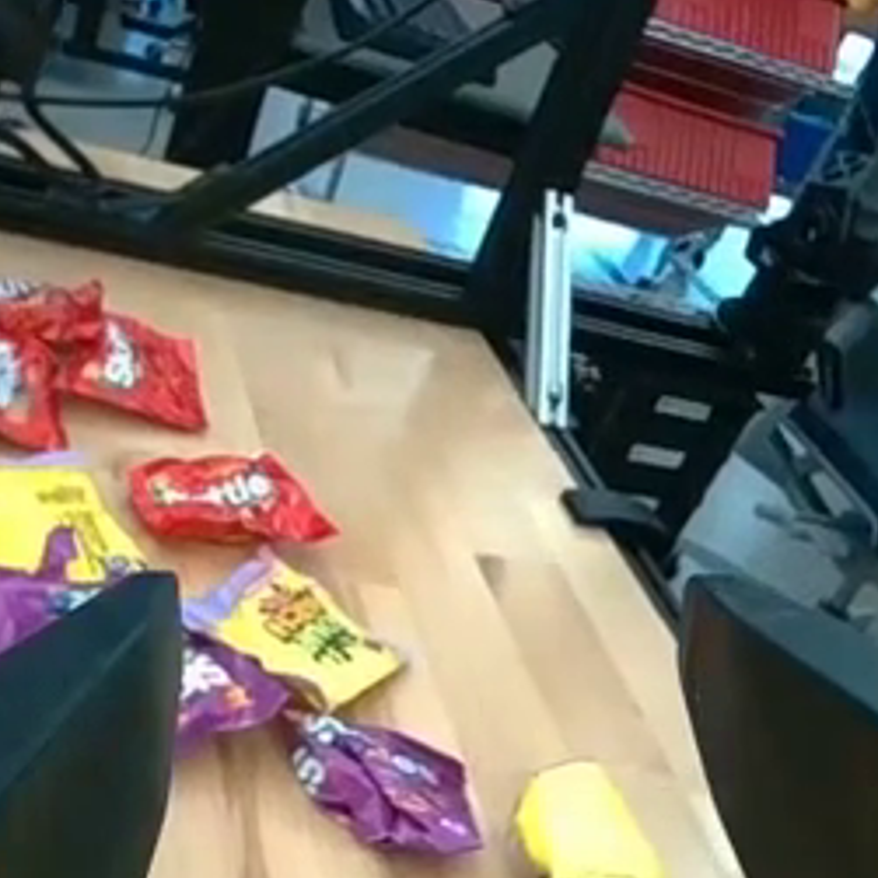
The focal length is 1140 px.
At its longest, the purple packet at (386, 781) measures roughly 6.1 centimeters.
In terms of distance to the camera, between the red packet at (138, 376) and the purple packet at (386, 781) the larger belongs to the red packet.
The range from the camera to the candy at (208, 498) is 47.7 centimeters.
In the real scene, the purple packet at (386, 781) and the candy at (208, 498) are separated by 15.4 centimeters, point to point.
